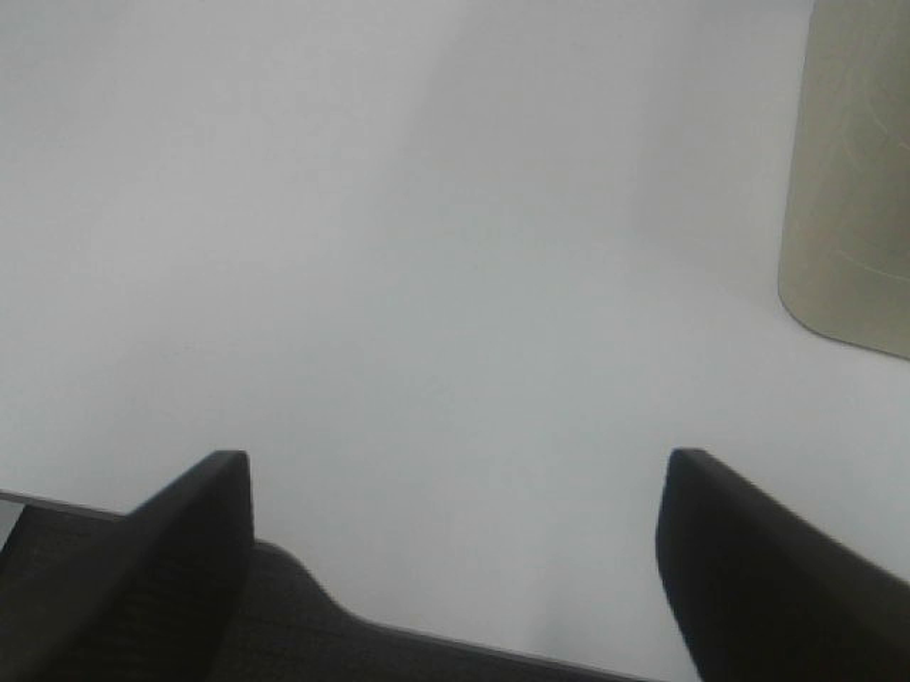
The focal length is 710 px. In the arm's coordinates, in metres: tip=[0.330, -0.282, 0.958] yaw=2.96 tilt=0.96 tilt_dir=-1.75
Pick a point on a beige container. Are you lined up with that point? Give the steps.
Beige container: pixel (855, 171)
Where the gripper would land if lowered straight down: below the image
Gap right in the image ≈ 0.178 m
Gap up in the image ≈ 0.187 m
Image right, in the arm's axes = (cos(yaw), sin(yaw)) = (cos(2.96), sin(2.96)) = (-0.984, 0.181)
Image up, in the arm's axes = (-sin(yaw), cos(yaw)) = (-0.181, -0.984)
Move = gap right × image right + gap up × image up = 0.178 × (-0.984, 0.181) + 0.187 × (-0.181, -0.984) = (-0.209, -0.152) m
New position = tip + move = (0.330, -0.282) + (-0.209, -0.152) = (0.121, -0.434) m
Distance to move = √((-0.209)² + (-0.152)²) = 0.258 m
Lined up (within 0.02 m)? 0.258 ≥ 0.02, so no
